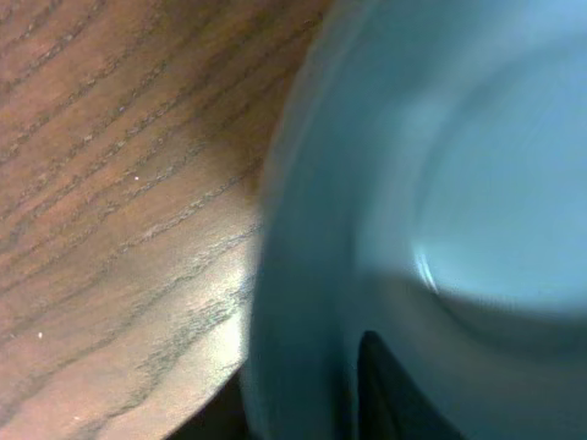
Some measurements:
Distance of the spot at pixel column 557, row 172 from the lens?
95 mm
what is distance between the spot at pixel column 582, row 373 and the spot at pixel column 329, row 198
90 mm
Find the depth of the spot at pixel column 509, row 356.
110 mm
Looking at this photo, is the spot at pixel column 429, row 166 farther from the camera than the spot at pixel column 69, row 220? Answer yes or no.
No
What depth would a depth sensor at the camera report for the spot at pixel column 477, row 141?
96 mm
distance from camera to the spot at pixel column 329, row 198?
103 mm
